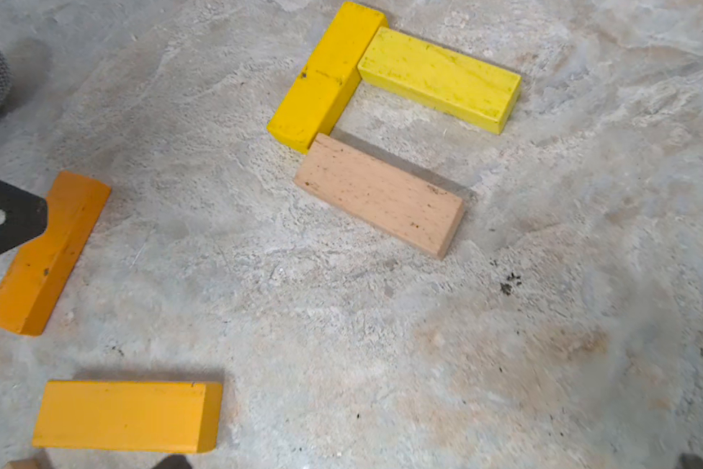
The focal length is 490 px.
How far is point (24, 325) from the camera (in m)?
0.271
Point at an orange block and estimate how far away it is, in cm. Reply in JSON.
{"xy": [44, 261], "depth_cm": 28.0}
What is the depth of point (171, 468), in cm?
9.1
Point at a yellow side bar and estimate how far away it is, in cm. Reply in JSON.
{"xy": [433, 76], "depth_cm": 27.3}
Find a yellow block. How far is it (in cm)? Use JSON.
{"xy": [327, 81], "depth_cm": 28.4}
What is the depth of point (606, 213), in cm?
24.4
